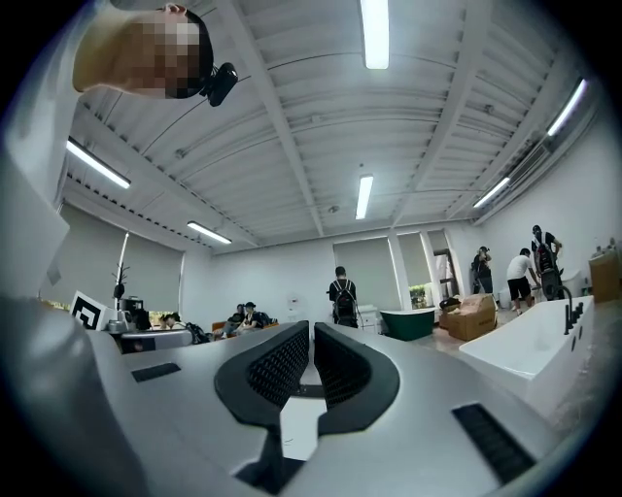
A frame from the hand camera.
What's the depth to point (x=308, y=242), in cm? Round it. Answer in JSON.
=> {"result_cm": 405}
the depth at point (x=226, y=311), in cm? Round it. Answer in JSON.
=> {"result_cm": 381}
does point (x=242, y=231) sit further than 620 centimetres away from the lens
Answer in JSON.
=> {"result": false}
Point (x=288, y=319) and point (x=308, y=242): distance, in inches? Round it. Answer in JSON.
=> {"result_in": 84}
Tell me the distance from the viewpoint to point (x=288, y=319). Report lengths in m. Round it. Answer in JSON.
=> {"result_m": 3.48}
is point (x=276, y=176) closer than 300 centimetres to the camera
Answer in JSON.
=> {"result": true}
